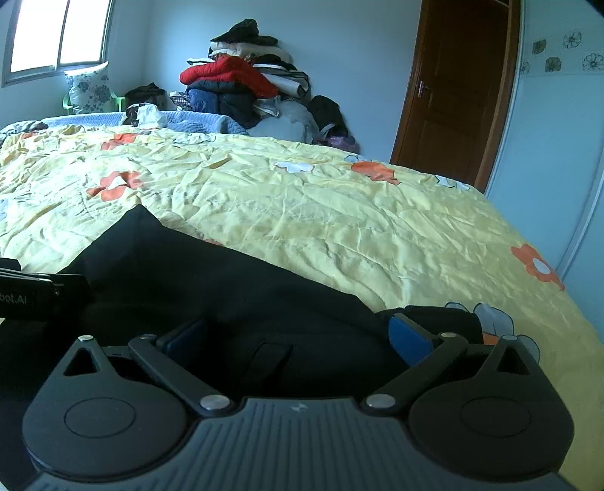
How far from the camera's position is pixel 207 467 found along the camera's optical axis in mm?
36

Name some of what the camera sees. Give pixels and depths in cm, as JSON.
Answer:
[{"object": "pants", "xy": [211, 279], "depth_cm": 15.5}, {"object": "quilt", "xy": [339, 226], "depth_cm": 28.8}]

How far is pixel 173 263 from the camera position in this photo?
17.2cm

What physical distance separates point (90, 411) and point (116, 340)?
0.09m

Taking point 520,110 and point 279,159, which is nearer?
point 279,159

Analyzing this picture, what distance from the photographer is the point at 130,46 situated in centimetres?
185.6

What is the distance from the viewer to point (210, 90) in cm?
153.4

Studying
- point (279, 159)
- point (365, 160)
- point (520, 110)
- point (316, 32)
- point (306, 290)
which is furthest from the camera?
point (316, 32)

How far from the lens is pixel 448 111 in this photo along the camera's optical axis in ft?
6.24

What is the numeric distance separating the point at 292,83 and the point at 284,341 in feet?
6.84

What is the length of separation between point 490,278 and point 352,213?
174 millimetres

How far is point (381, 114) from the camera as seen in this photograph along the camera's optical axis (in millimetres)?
2076

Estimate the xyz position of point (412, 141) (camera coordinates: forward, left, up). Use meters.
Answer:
(2.100, -0.917, 0.919)

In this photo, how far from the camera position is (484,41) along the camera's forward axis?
1.47 metres

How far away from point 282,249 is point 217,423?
0.19m

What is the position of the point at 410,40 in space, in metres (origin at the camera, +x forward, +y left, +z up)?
(1.703, -0.892, 1.729)

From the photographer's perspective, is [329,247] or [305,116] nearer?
[329,247]

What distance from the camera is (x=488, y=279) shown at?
244 mm
